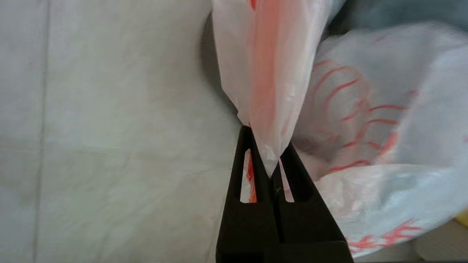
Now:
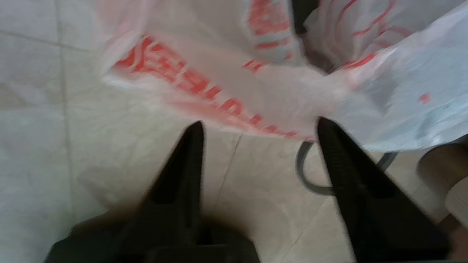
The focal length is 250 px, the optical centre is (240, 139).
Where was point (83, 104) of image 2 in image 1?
[59, 200]
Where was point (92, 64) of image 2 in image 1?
[72, 161]
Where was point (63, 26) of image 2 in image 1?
[47, 129]
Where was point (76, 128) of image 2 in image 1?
[49, 226]
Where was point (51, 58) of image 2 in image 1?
[30, 159]
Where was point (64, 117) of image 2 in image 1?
[36, 216]
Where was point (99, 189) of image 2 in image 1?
out of view
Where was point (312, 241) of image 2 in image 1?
out of view
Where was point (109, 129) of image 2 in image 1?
[85, 222]
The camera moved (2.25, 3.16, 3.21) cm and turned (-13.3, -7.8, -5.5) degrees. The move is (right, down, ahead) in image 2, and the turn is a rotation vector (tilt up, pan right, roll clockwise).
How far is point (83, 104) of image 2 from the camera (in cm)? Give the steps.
In image 1: (59, 200)
Lens distortion: small
With the camera's turn undone = (59, 200) rotated by (13.3, 7.8, 5.5) degrees = (108, 124)
Parallax in x = 108 - 83 = 25 px
Pixels from centre = 108 - 240 = -132 px
Depth = (focal length * move right - pixels from centre * move ahead) / parallax = (250 * 2.25 - (-132) * 3.21) / 25 = (562.5 - (-423.72)) / 25 = 986.22 / 25 = 39.4 cm
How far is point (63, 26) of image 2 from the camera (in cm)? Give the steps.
In image 1: (47, 129)
Lens distortion: small
With the camera's turn undone = (47, 129) rotated by (13.3, 7.8, 5.5) degrees = (94, 56)
Parallax in x = 94 - 63 = 31 px
Pixels from centre = 94 - 240 = -146 px
Depth = (focal length * move right - pixels from centre * move ahead) / parallax = (250 * 2.25 - (-146) * 3.21) / 31 = (562.5 - (-468.66)) / 31 = 1031.16 / 31 = 33.3 cm
